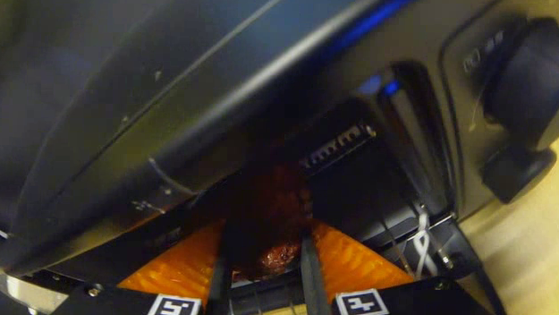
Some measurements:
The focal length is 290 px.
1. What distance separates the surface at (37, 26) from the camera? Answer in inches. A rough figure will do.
Roughly 10 inches.
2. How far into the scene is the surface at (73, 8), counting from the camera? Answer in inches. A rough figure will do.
Roughly 10 inches.
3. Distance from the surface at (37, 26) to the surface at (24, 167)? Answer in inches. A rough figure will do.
Roughly 12 inches.
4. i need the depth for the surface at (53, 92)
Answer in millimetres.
Roughly 331 millimetres.
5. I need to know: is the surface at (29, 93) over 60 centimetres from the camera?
No.
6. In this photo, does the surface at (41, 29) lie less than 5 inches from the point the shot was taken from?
No.
